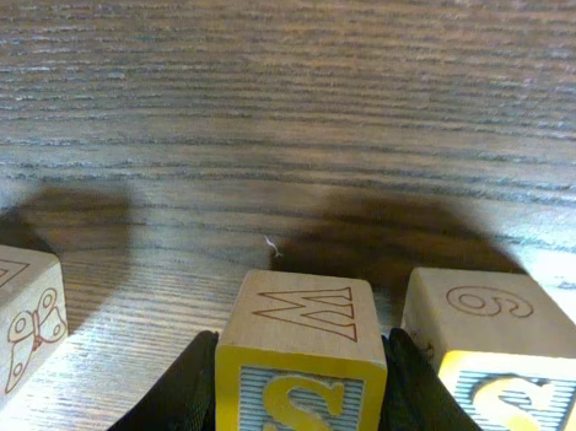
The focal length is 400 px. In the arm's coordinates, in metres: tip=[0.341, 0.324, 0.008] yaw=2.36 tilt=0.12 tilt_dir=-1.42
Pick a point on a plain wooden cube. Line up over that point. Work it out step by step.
Plain wooden cube: pixel (300, 361)
Going straight down, the gripper lands at: (278, 355)
Error right in the picture ≈ 0.006 m
Error up in the picture ≈ 0.016 m
Picture right, in the arm's axes = (cos(yaw), sin(yaw)) = (cos(2.36), sin(2.36)) = (-0.710, 0.704)
Picture up, in the arm's axes = (-sin(yaw), cos(yaw)) = (-0.704, -0.710)
Move = error right × picture right + error up × picture up = 0.006 × (-0.710, 0.704) + 0.016 × (-0.704, -0.710) = (-0.016, -0.007) m
Goal = tip + move = (0.341, 0.324) + (-0.016, -0.007) = (0.325, 0.317) m
Distance to move = √((-0.016)² + (-0.007)²) = 0.017 m
Lined up before moving (within 0.02 m)? 0.017 < 0.02, so yes
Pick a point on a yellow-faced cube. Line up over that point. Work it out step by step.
Yellow-faced cube: pixel (521, 367)
Going straight down, the gripper lands at: (278, 355)
Error right in the picture ≈ 0.047 m
Error up in the picture ≈ 0.013 m (measured in the arm's xy plane; from this camera angle, the point appears below the landing spot)
Picture right, in the arm's axes = (cos(yaw), sin(yaw)) = (cos(2.36), sin(2.36)) = (-0.710, 0.704)
Picture up, in the arm's axes = (-sin(yaw), cos(yaw)) = (-0.704, -0.710)
Move = error right × picture right + error up × picture up = 0.047 × (-0.710, 0.704) + 0.013 × (-0.704, -0.710) = (-0.043, 0.024) m
Goal = tip + move = (0.341, 0.324) + (-0.043, 0.024) = (0.298, 0.348) m
Distance to move = √((-0.043)² + 0.024²) = 0.049 m
Lined up before moving (within 0.02 m)? 0.049 ≥ 0.02, so no
